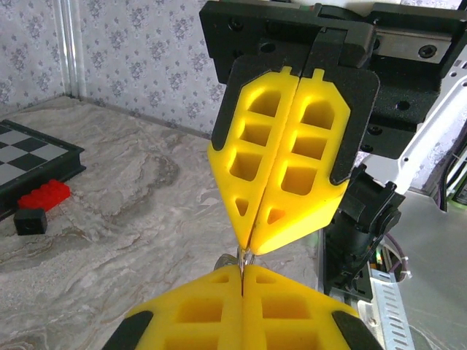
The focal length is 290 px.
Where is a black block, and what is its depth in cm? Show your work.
Location: (29, 221)
Edges: (29, 209), (30, 235)
Apparent size = √((30 − 29)² + (235 − 209)²) = 26 px
Physical size ≈ 3.6 cm
Distance = focal length × physical size ÷ apparent size = 290 × 3.6 ÷ 26 = 40.2 cm
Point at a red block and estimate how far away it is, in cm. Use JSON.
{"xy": [43, 195], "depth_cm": 42.4}
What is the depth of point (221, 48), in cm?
13.1
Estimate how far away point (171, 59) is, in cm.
73.5
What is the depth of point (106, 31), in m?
0.740
